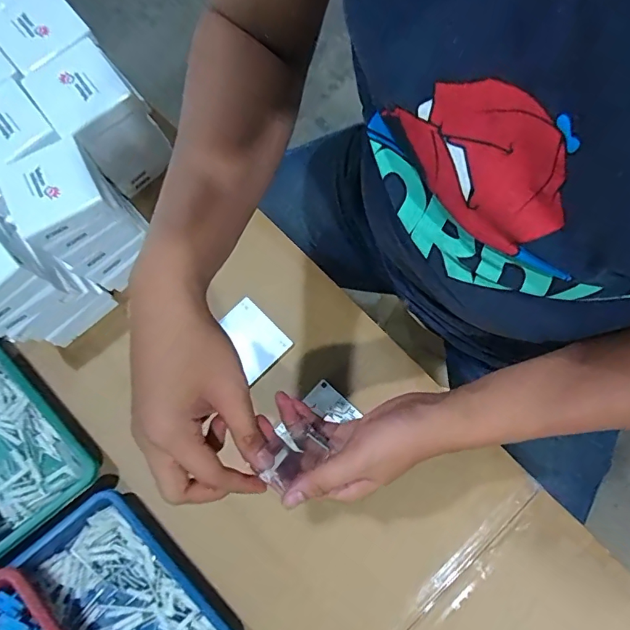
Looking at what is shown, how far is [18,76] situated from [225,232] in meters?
0.345

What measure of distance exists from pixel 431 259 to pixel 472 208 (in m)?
0.074

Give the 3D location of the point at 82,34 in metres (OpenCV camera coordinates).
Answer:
(-0.244, -0.296, 0.544)

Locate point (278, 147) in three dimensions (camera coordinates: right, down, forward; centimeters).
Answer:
(-2.9, -14.2, 41.5)

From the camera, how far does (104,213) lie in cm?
50.8

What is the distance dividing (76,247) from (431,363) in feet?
2.439

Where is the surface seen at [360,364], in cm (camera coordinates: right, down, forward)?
(5.7, 6.1, 54.9)

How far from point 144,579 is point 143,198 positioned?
503 mm

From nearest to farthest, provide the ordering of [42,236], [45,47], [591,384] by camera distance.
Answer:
1. [591,384]
2. [42,236]
3. [45,47]

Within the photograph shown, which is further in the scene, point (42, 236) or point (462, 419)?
point (42, 236)

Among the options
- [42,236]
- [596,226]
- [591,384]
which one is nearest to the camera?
[596,226]

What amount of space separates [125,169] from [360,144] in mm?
287

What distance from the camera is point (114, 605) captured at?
482 millimetres

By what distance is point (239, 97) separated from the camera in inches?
14.81

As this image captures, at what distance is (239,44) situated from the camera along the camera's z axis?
37.3cm

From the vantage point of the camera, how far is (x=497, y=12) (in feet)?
0.719

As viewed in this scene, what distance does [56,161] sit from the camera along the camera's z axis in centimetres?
49.7

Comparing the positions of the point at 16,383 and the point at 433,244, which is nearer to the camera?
the point at 433,244

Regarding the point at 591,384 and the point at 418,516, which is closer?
the point at 591,384

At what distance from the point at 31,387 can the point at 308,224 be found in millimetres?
397

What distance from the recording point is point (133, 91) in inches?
21.01

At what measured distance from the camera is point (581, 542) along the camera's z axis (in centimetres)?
46.4

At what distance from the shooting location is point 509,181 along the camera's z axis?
0.264m
